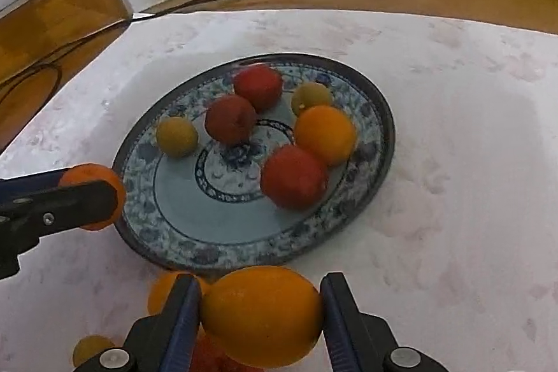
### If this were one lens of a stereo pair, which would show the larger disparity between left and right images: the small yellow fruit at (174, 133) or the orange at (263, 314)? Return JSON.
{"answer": "the orange"}

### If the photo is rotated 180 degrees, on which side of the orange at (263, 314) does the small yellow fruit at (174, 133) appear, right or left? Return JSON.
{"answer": "right"}

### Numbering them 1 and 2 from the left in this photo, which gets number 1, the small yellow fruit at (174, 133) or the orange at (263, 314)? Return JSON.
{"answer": "the small yellow fruit"}

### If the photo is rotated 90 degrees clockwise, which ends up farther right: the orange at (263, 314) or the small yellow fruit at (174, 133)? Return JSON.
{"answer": "the small yellow fruit"}

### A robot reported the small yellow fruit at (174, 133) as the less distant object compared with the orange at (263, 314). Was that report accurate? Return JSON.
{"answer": "no"}

